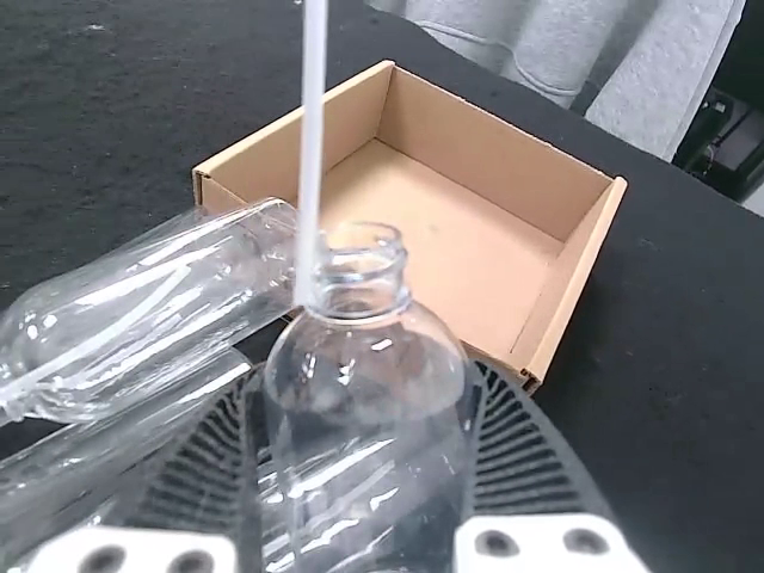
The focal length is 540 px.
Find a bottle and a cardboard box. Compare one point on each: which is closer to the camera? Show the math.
Bottle: at (364, 384), depth: about 10.6 cm
Cardboard box: at (503, 217), depth: about 34.6 cm
Compare the depths: 10.6 < 34.6
Closer to the camera: bottle
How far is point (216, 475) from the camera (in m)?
0.095
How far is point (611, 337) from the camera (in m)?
0.291
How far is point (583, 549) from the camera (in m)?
0.076
